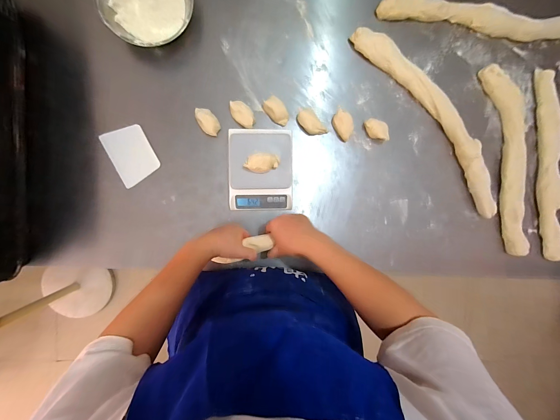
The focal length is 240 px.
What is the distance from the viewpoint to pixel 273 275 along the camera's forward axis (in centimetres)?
47.6

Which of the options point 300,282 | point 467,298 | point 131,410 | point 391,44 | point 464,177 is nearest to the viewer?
point 131,410

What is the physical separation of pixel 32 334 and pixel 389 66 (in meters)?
2.28

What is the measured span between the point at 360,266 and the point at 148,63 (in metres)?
0.64

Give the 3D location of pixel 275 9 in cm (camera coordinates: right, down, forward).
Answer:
(-1.1, -47.6, 56.7)

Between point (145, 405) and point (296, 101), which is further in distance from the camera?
point (296, 101)

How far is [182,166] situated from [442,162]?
0.64m

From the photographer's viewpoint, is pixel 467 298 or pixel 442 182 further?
pixel 467 298

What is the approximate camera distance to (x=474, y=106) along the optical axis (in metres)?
0.62

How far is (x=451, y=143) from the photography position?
1.989 feet

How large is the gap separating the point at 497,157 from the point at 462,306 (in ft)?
4.42

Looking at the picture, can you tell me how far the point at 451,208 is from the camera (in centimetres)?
61.6

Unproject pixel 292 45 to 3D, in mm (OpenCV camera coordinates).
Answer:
(30, -396, 574)

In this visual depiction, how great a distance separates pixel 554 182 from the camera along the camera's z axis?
61.1cm

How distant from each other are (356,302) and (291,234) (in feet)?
0.54

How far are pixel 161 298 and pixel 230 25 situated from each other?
605 mm

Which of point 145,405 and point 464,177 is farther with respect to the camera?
point 464,177

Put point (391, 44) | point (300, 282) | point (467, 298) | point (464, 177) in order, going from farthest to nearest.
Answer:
1. point (467, 298)
2. point (464, 177)
3. point (391, 44)
4. point (300, 282)

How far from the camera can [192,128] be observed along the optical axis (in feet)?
1.82

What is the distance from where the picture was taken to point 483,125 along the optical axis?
2.059ft

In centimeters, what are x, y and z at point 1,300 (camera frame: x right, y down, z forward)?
(-162.3, 52.4, 139.2)

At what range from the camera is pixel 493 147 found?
63.0 cm

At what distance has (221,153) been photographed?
0.56 m
